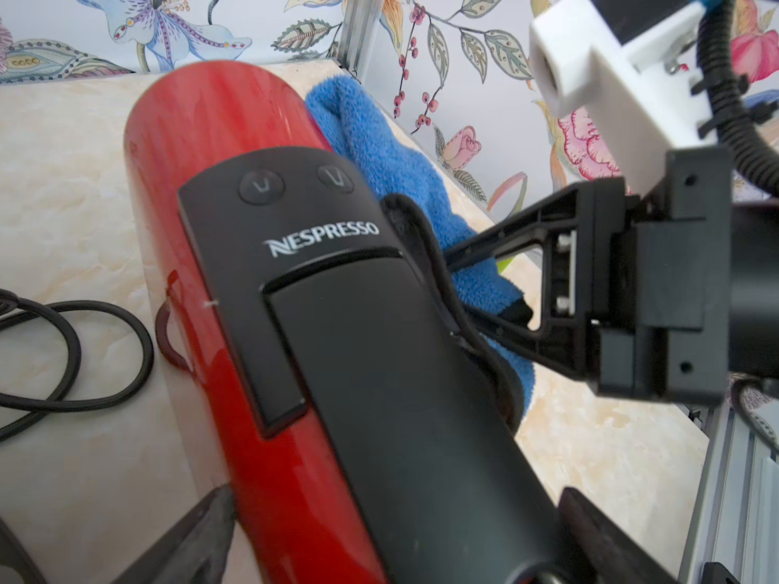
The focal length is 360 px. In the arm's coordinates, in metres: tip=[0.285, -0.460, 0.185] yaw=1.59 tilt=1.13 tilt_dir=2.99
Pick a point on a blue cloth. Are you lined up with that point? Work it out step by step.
Blue cloth: pixel (396, 168)
Going straight down, the gripper lands at: (301, 554)
Error right in the picture ≈ -0.007 m, after correcting for the viewing angle (in raw pixels, the point is right of the landing spot)
Error up in the picture ≈ 0.120 m
Picture right, in the arm's axes = (cos(yaw), sin(yaw)) = (cos(1.59), sin(1.59)) = (-0.019, 1.000)
Picture up, in the arm's axes = (-sin(yaw), cos(yaw)) = (-1.000, -0.019)
Move = error right × picture right + error up × picture up = -0.007 × (-0.019, 1.000) + 0.120 × (-1.000, -0.019) = (-0.120, -0.009) m
Goal = tip + move = (0.285, -0.460) + (-0.120, -0.009) = (0.165, -0.469) m
Length of the move = √((-0.120)² + (-0.009)²) = 0.120 m
Lined up (within 0.02 m)? 0.120 ≥ 0.02, so no
